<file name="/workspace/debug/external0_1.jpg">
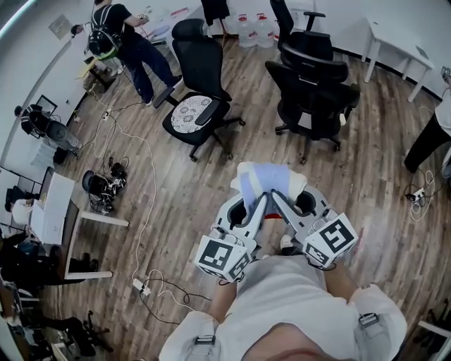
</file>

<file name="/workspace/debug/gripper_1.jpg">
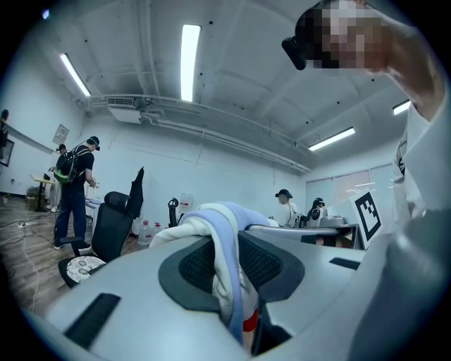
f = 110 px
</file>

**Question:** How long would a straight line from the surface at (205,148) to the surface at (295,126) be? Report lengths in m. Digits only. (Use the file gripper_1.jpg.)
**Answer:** 2.66

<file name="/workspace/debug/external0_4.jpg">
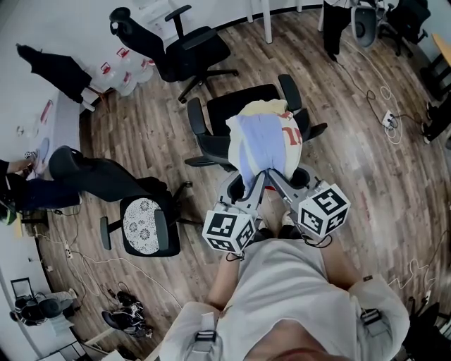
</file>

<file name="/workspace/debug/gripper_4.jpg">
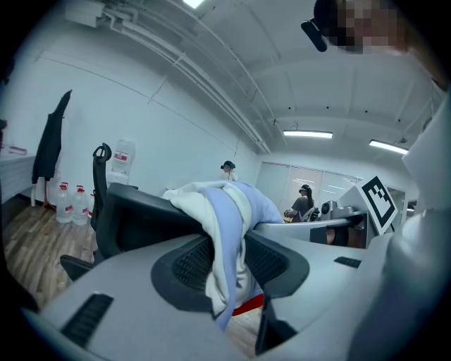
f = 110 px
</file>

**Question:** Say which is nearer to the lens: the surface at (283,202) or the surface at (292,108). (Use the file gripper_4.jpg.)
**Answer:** surface at (292,108)

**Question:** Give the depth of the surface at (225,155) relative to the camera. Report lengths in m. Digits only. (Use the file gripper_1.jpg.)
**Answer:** 2.80

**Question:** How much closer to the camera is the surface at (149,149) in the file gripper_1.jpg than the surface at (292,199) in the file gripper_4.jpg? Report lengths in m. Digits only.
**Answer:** 0.57

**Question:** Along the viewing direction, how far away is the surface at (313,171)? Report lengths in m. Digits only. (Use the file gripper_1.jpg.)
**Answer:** 2.94

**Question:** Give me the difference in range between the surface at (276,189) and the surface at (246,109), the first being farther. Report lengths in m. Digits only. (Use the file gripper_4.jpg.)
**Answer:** 0.49

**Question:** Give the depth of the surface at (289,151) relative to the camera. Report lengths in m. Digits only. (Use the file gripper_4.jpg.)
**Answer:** 3.12

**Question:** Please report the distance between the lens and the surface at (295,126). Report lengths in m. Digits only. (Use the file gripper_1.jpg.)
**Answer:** 2.59

